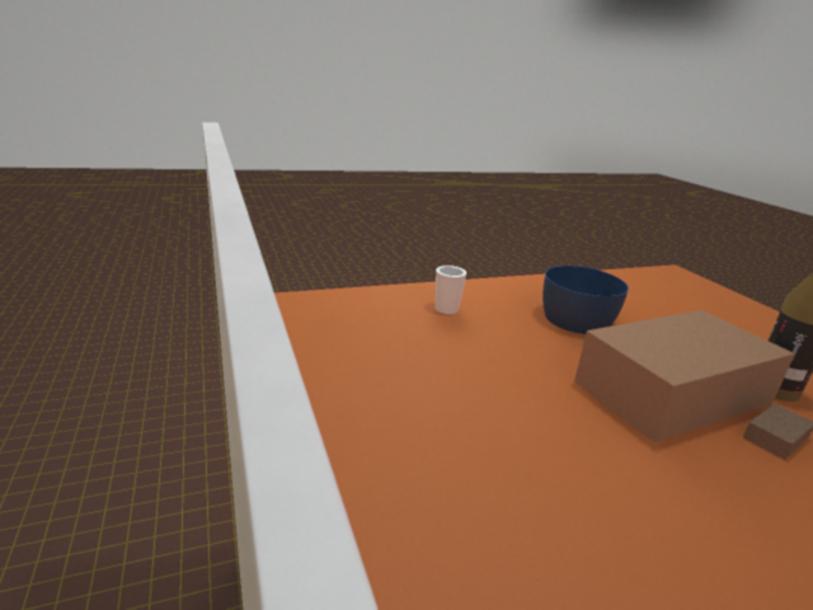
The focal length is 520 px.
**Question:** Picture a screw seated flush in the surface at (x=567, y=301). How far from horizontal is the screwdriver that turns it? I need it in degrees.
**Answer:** About 4°

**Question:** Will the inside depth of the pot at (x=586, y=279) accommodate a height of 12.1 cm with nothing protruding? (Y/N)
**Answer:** N

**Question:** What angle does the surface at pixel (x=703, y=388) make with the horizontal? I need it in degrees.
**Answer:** About 90°

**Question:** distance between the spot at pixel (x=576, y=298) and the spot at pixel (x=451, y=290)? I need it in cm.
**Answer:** About 18.3 cm

